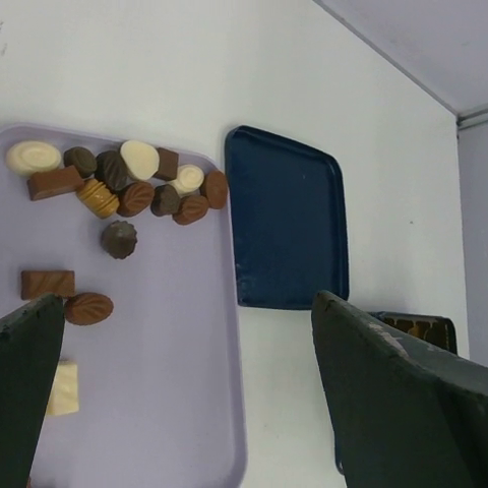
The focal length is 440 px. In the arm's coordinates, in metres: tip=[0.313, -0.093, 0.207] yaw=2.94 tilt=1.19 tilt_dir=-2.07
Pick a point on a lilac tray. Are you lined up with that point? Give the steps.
Lilac tray: at (154, 434)
Where the gripper would land if lowered vertically: (24, 319)
Gap right in the image ≈ 0.108 m
Gap up in the image ≈ -0.088 m
Image right, in the arm's axes = (cos(yaw), sin(yaw)) = (cos(2.94), sin(2.94)) = (-0.980, 0.200)
Image up, in the arm's axes = (-sin(yaw), cos(yaw)) = (-0.200, -0.980)
Move = gap right × image right + gap up × image up = 0.108 × (-0.980, 0.200) + (-0.088) × (-0.200, -0.980) = (-0.088, 0.108) m
New position = tip + move = (0.313, -0.093) + (-0.088, 0.108) = (0.225, 0.015) m
Distance to move = √((-0.088)² + 0.108²) = 0.139 m
Lined up (within 0.02 m)? 0.139 ≥ 0.02, so no
